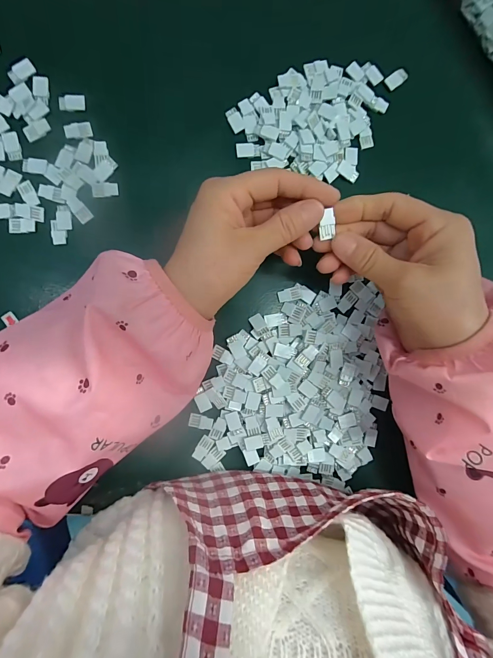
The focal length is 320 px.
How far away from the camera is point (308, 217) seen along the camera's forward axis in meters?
0.21

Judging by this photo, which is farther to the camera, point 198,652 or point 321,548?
point 321,548

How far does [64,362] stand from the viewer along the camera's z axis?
0.621ft

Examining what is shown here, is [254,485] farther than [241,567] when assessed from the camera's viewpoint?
Yes

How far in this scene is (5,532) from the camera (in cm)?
19.2

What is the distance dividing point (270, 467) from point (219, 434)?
0.05 meters

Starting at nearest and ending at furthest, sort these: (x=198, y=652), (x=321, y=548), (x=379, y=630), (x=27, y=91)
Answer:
1. (x=198, y=652)
2. (x=379, y=630)
3. (x=321, y=548)
4. (x=27, y=91)

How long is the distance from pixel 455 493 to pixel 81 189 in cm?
36.9

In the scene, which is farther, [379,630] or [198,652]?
[379,630]

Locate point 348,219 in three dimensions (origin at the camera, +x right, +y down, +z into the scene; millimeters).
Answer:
(71, -77, 220)

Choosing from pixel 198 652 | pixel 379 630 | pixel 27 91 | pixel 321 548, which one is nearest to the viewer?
pixel 198 652

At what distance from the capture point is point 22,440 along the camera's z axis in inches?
7.33

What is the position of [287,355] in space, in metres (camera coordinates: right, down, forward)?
(0.035, 0.023, 0.270)

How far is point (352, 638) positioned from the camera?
17.6 cm

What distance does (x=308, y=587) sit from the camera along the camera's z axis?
0.630 ft

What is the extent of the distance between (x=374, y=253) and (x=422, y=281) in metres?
0.04

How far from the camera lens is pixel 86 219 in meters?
0.27

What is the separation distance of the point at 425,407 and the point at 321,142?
0.23 metres

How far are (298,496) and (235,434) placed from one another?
0.230 feet

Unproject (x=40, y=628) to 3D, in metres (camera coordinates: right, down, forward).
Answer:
(-0.090, 0.131, 0.137)

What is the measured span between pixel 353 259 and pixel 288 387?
0.12 m

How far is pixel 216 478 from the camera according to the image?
0.26m

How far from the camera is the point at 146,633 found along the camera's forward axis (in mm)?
146
